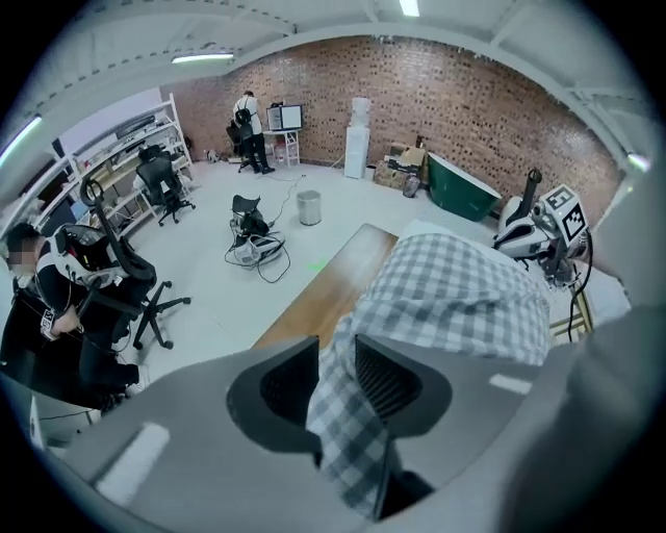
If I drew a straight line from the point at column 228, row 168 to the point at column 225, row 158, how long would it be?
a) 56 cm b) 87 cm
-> b
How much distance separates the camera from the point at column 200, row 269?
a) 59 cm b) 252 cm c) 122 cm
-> c
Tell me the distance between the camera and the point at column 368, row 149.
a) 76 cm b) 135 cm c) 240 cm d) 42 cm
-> c
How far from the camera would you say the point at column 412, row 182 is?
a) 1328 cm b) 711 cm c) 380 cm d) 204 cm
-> d
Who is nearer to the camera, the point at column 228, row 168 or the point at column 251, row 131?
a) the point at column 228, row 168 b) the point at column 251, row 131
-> b
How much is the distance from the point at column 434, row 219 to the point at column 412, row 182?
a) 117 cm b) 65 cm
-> b
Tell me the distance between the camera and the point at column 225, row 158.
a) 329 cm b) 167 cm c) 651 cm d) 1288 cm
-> a
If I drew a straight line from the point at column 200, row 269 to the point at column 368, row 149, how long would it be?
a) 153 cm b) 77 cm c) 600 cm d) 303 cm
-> d
